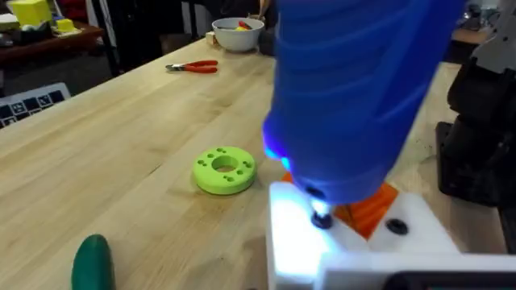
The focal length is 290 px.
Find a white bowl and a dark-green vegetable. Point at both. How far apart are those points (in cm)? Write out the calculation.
White bowl: at (238, 32), depth ≈ 80.0 cm
Dark-green vegetable: at (92, 262), depth ≈ 28.1 cm
Difference in the image plane ≈ 43.8 cm
Depth difference = 80.0 − 28.1 = 51.9 cm
Straight-line distance = √(difference in the image plane² + depth difference²) = √(43.8² + 51.9²) = 67.9 cm
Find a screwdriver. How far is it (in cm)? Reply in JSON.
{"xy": [354, 89], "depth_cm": 9.0}
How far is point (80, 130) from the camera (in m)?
0.520
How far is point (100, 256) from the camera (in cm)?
29.1
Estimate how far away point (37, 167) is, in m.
0.437
